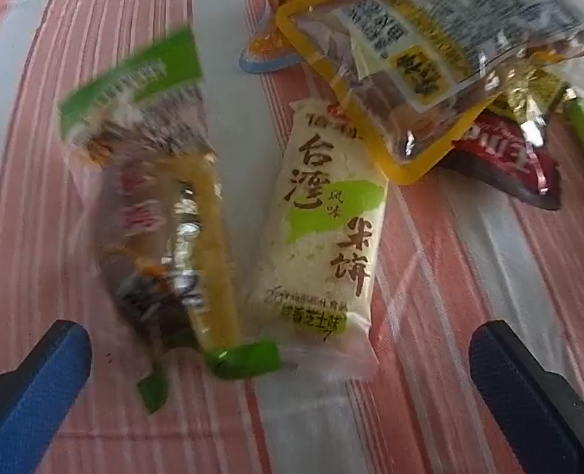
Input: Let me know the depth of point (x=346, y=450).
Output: ~11.5 centimeters
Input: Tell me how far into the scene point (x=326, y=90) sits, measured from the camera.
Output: ~17.9 centimeters
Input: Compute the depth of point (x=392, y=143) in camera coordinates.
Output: ~14.3 centimeters
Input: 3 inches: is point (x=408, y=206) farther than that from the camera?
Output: yes
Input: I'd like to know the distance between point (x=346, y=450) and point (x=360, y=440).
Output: ~0.5 centimeters
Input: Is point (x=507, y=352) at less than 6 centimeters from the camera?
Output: no
